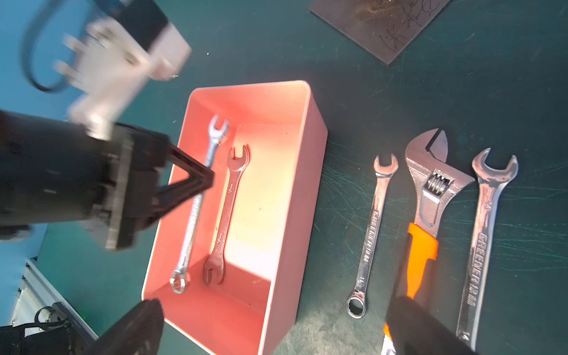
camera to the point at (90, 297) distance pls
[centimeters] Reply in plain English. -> The point at (90, 297) has a depth from the camera of 42.7 cm.
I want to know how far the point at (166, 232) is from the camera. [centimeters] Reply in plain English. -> The camera sees the point at (166, 232) at a depth of 27.3 cm.
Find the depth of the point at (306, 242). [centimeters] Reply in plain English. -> The camera sees the point at (306, 242) at a depth of 26.3 cm.
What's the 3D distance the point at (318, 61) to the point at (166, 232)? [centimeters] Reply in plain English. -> The point at (166, 232) lies at a distance from the point at (318, 61) of about 27.1 cm.
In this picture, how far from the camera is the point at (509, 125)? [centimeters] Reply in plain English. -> Looking through the camera, the point at (509, 125) is about 22.0 cm away.
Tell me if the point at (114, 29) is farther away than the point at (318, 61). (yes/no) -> no
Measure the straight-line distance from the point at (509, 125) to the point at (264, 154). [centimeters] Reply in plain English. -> Going straight from the point at (509, 125) to the point at (264, 154) covers 24.0 cm.
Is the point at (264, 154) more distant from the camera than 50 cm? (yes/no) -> no
